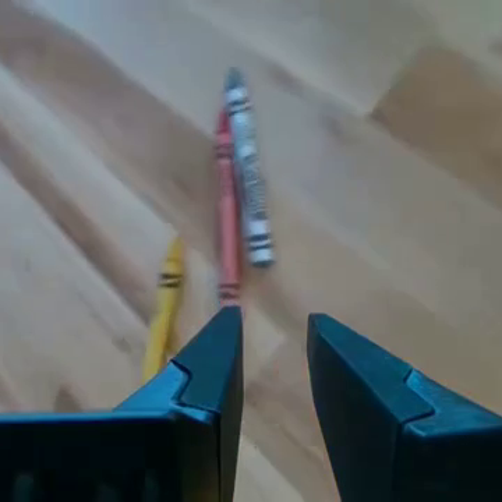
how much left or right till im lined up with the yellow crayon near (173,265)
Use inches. Maybe 1.7 in to the left.
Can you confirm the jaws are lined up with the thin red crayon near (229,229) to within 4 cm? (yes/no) Yes.
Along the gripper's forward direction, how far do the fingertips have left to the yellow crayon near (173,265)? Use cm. The yellow crayon near (173,265): 9.9 cm.
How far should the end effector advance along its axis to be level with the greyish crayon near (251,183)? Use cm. 9.8 cm more.
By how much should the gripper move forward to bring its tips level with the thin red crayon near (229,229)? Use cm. 9.3 cm along the approach axis.
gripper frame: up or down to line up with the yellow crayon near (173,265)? Move the gripper down.
